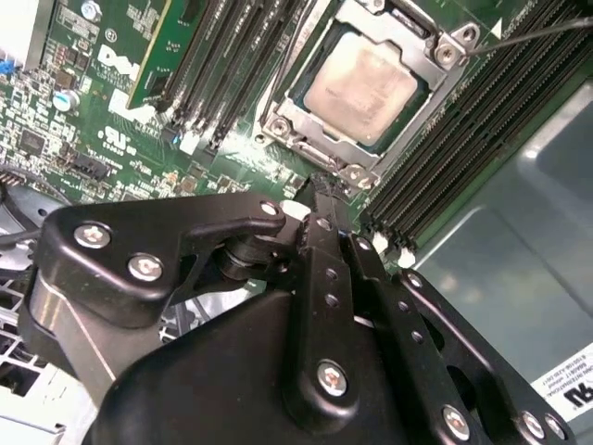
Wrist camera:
[request] Is pixel (247, 257) further back in the scene than the cpu cover at (310, 115)?
A) No
B) Yes
[reply] A) No
[request] Please report the distance between the lens and the case wall at (519, 279).
A) 6.3 inches
B) 4.1 inches
[reply] A) 6.3 inches
[request] From the camera, how far is pixel (371, 81)?
A) 0.7 inches
B) 6.6 inches
C) 1.5 inches
D) 3.2 inches
[reply] B) 6.6 inches
[request] Depth to pixel (335, 108), please.
A) 3.7 inches
B) 13.0 inches
C) 6.9 inches
[reply] C) 6.9 inches
[request] I'd like the distance from the camera to the thin lever rod at (528, 35).
A) 11.7 inches
B) 6.2 inches
[reply] B) 6.2 inches
[request] Depth reading at pixel (282, 32)?
A) 20.1 inches
B) 11.4 inches
C) 6.5 inches
[reply] C) 6.5 inches
